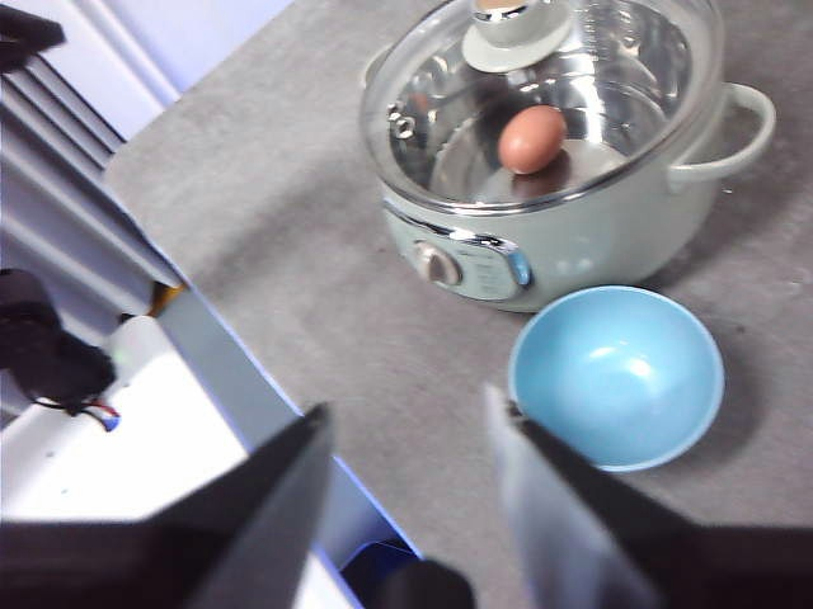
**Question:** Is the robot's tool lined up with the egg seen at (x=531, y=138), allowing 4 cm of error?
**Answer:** Nope

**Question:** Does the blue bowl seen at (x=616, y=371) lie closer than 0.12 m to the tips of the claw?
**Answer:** Nope

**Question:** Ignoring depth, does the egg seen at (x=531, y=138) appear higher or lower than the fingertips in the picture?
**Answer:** Higher

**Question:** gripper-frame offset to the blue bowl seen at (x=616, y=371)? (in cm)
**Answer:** 13.7 cm right, 11.3 cm down, 23.3 cm forward

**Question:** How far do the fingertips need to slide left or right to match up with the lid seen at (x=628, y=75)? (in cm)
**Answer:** 16.0 cm right

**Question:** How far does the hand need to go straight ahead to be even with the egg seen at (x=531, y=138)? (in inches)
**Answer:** 12.6 in

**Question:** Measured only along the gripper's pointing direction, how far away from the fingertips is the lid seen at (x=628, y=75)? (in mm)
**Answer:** 349 mm

